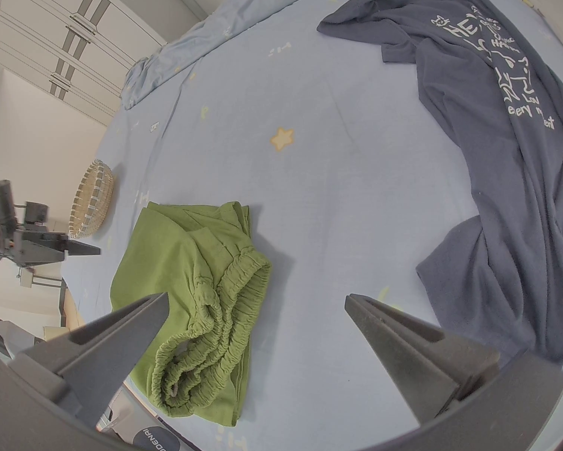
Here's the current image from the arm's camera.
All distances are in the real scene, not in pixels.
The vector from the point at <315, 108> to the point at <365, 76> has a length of 8.5 centimetres.
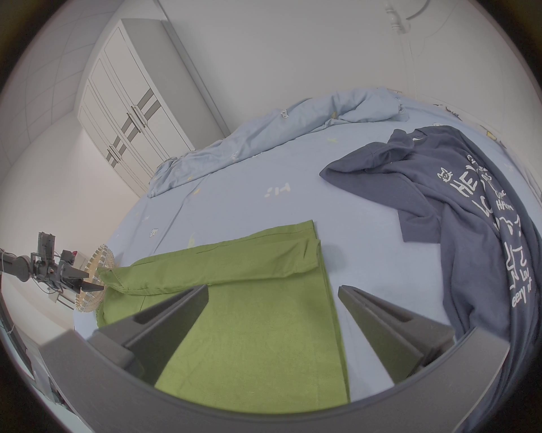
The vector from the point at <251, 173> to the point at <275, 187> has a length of 12.3 centimetres.
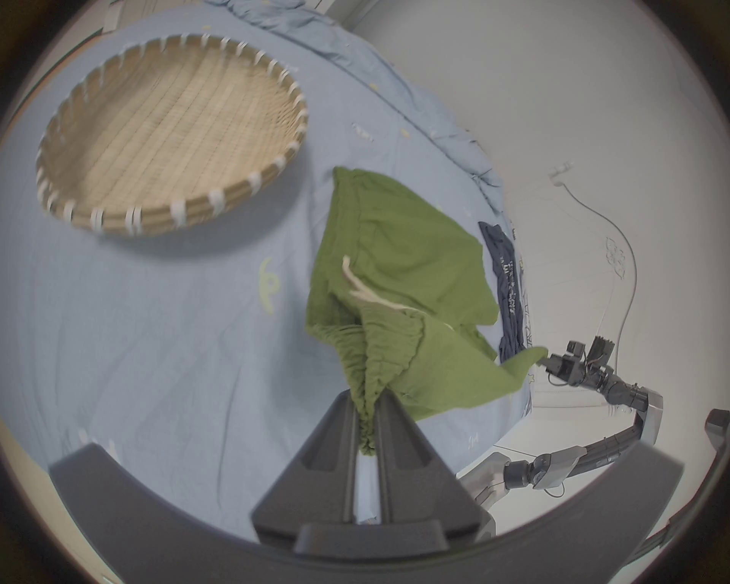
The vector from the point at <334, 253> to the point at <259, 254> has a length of 8.1 centimetres.
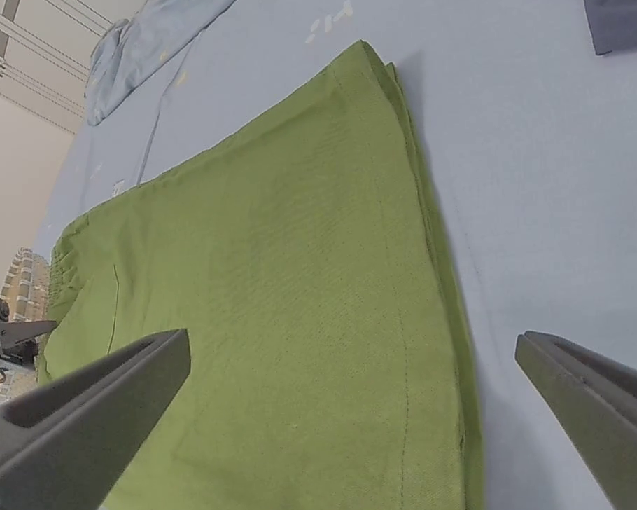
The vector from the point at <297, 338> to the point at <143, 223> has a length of 22.7 centimetres.
